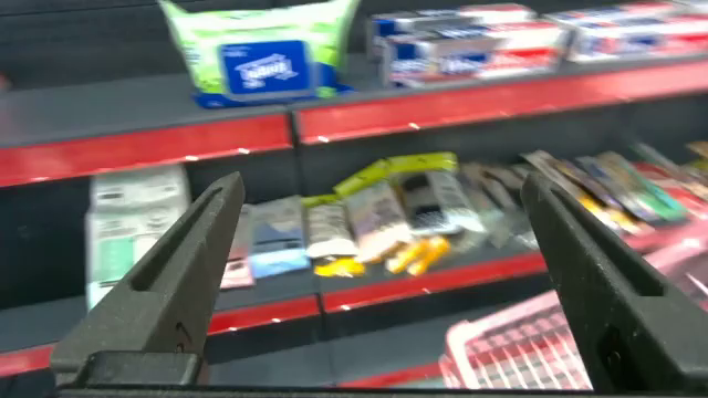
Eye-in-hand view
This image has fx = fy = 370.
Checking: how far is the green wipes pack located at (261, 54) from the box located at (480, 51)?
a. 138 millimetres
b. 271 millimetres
b
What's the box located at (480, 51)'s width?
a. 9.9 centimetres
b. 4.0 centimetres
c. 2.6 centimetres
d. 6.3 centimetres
d
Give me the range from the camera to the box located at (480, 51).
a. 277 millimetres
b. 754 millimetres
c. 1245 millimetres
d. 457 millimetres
d
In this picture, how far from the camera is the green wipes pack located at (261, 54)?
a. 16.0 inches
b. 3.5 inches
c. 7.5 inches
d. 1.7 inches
a
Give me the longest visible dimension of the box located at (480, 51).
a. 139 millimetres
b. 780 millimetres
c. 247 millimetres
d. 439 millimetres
c
